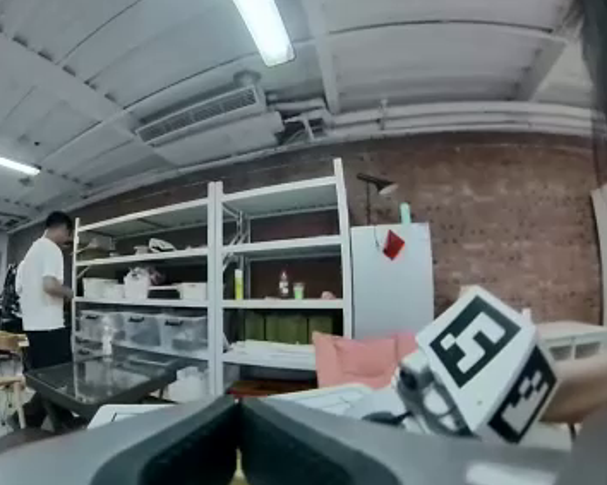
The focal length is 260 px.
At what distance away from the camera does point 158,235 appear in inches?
113.01

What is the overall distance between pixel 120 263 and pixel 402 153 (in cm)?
312.0

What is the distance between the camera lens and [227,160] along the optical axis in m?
2.774

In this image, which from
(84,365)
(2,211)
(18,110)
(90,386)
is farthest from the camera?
(2,211)

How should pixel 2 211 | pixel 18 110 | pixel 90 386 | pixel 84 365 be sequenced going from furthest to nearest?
pixel 2 211 → pixel 18 110 → pixel 84 365 → pixel 90 386

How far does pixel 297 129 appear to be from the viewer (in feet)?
8.729

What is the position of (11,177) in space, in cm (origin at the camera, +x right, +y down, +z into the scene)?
(-451.0, -124.8, 245.4)

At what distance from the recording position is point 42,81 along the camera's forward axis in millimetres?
1220

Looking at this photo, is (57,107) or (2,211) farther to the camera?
(2,211)

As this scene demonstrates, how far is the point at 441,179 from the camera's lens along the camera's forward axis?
2.472 meters

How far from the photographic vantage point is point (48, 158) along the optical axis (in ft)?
7.135

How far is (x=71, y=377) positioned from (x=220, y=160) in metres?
2.543

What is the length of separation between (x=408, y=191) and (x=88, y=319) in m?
3.541

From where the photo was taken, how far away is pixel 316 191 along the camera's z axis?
208.8cm

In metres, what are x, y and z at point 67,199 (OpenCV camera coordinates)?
(-4.179, -0.923, 3.455)

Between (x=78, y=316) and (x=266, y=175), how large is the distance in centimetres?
289.6

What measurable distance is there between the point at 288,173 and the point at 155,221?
154.3 centimetres

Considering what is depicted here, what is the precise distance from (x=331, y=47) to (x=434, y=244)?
6.171 ft

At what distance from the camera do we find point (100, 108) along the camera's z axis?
5.963 ft

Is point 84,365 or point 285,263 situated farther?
point 285,263

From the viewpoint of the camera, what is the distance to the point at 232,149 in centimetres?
268.5

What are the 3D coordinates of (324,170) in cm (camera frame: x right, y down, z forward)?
(23.0, -73.4, 268.6)

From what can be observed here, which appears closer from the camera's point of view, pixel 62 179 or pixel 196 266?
pixel 196 266
